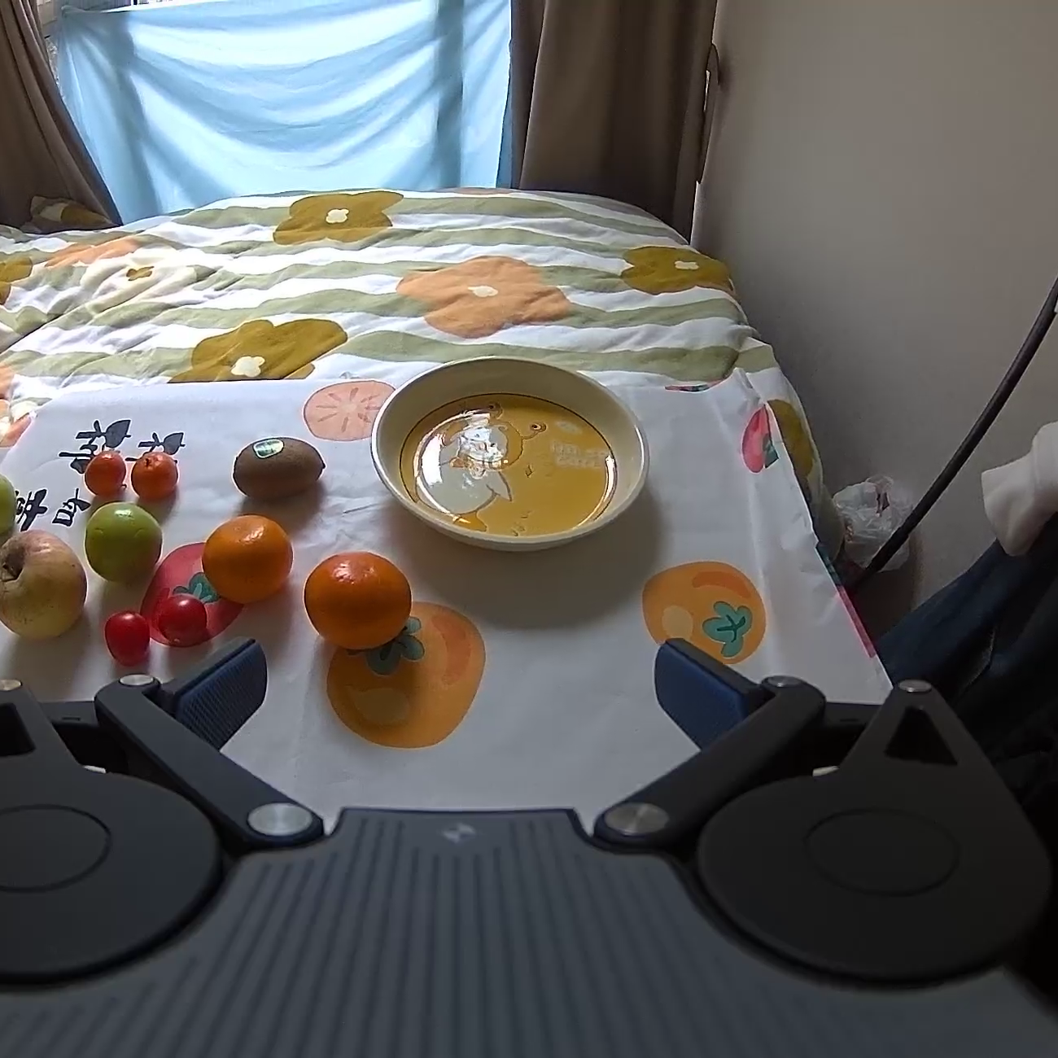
Input: If this photo were rotated 90 degrees clockwise, would the kiwi end up nearer the bottom or top?
Output: Top
Input: Which half, bottom or top, does the red tomato at [125, 630] occupy after the frame is given a three-quarter turn anticlockwise?
Output: Top
